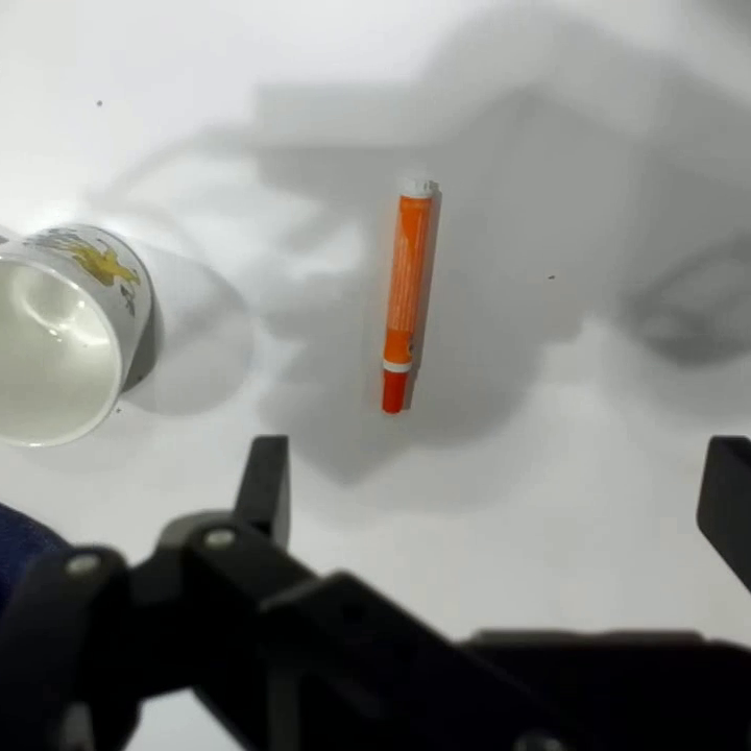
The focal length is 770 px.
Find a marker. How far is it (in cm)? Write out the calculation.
Position in the image: (409, 282)
Endpoints: (386, 412), (420, 179)
Apparent span = √((420 − 386)² + (412 − 179)²) = 235 px
Actual span ≈ 12.8 cm
Depth = focal length × actual span ÷ apparent span = 770 × 12.8 ÷ 235 = 41.9 cm
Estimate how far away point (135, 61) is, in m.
0.37
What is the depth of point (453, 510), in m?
0.48
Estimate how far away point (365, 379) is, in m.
0.44
